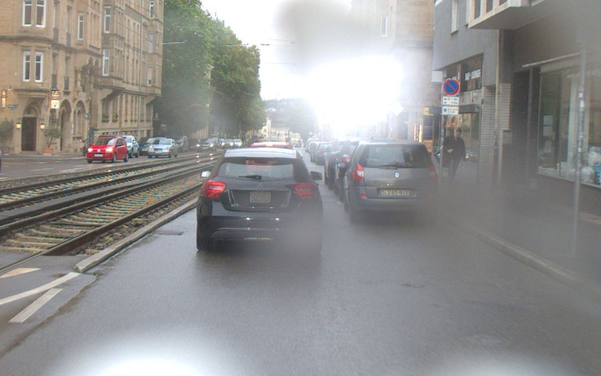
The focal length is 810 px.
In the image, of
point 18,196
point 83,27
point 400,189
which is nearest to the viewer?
point 400,189

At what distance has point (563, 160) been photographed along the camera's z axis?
22.3 meters

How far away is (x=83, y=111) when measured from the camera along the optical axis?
2489 inches

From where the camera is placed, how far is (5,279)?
8406mm

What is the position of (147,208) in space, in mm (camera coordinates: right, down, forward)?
(-3768, 469, 19724)

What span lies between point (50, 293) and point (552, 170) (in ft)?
47.1

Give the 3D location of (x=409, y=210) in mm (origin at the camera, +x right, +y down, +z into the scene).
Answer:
(2056, 390, 15523)

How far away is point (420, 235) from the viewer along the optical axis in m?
13.9

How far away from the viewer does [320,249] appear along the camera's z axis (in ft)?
35.8

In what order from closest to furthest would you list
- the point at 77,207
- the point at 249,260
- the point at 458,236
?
the point at 249,260, the point at 458,236, the point at 77,207

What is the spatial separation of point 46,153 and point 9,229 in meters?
42.0

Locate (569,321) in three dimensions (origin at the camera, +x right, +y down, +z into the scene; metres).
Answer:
(2.38, 1.12, 7.40)

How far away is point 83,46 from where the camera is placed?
59.4 meters

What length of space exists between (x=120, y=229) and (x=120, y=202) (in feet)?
19.6

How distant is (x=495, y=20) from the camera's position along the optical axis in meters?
21.7

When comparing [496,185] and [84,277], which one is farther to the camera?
[496,185]

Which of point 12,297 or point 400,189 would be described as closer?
point 12,297

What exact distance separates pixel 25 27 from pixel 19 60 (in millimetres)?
2099

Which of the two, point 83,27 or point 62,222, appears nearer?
point 62,222

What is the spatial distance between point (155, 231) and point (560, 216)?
26.4ft

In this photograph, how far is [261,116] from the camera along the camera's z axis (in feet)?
35.0

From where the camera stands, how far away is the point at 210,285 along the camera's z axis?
28.7 feet

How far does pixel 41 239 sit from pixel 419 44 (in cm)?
4113
